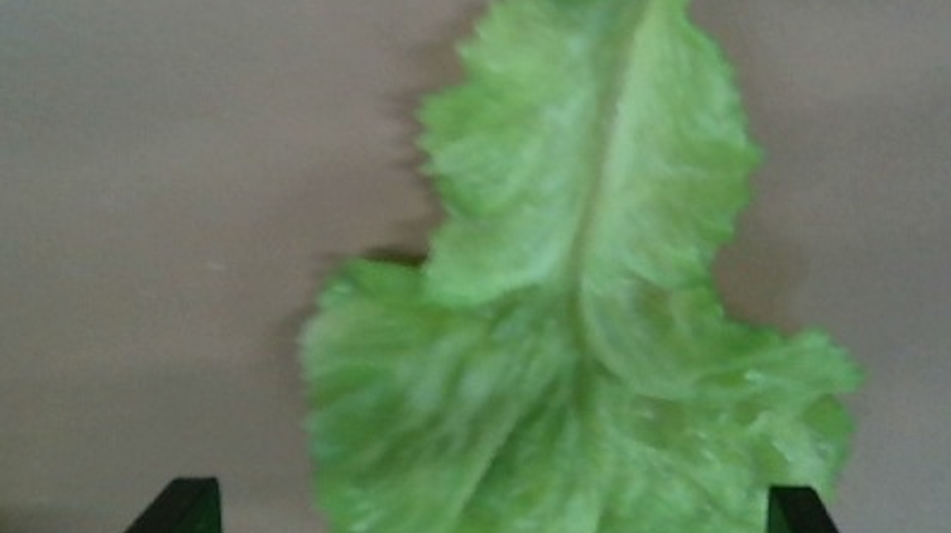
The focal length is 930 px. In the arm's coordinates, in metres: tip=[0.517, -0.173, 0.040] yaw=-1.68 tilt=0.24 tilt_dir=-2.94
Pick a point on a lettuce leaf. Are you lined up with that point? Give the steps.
Lettuce leaf: at (579, 320)
Spot straight below the gripper: (497, 413)
Error right in the image: about 0.018 m
Error up in the image: about 0.020 m
Image right, in the arm's axes = (cos(yaw), sin(yaw)) = (cos(-1.68), sin(-1.68)) = (-0.109, -0.994)
Image up, in the arm's axes = (-sin(yaw), cos(yaw)) = (0.994, -0.109)
Move = error right * image right + error up * image up = 0.018 * (-0.109, -0.994) + 0.020 * (0.994, -0.109) = (0.018, -0.020) m
Goal = tip + move = (0.517, -0.173) + (0.018, -0.020) = (0.535, -0.193) m
Distance to move = sqrt(0.018^2 + (-0.020)^2) = 0.027 m
Lined up (within 0.02 m)? 0.027 >= 0.02, so no
